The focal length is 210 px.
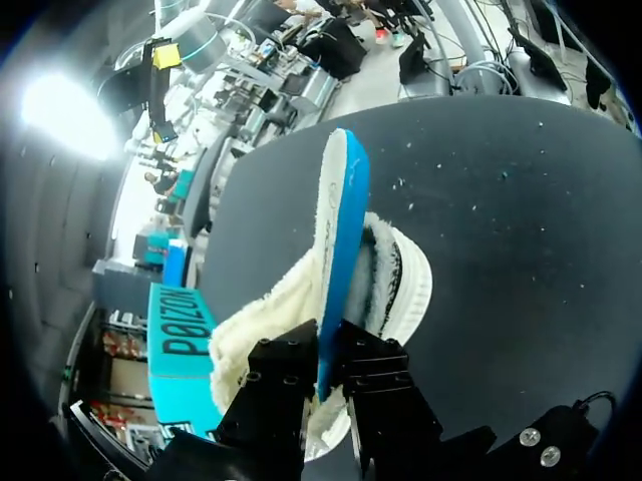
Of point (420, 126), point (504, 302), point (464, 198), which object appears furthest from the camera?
point (420, 126)

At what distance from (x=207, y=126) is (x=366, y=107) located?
11.065 feet

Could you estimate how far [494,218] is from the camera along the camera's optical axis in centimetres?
10.6

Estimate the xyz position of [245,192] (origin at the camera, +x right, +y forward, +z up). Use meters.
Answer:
(-0.174, 0.416, 0.114)

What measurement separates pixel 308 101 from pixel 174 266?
1.613 m

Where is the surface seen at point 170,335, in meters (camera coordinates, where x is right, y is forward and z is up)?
(-0.272, 0.268, -0.153)

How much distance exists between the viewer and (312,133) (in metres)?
0.282

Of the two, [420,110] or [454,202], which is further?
[420,110]

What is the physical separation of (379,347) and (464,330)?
0.069m

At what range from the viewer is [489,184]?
111 millimetres

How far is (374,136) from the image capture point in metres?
0.195

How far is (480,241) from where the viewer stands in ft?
0.364

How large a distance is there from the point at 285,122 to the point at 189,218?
1.356m

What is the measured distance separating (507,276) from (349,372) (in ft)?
0.354

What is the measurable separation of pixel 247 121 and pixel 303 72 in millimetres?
1331

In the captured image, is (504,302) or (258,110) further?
(258,110)

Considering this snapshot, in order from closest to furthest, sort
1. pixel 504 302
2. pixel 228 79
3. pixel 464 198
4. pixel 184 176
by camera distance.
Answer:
1. pixel 504 302
2. pixel 464 198
3. pixel 184 176
4. pixel 228 79

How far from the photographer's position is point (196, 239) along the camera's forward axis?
1.090 metres

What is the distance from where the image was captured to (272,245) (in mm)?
283

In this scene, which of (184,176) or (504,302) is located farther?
(184,176)

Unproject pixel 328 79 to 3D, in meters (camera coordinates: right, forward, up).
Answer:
(0.009, 1.490, 1.522)

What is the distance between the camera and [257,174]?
39.3 centimetres

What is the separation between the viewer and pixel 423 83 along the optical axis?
0.620 m
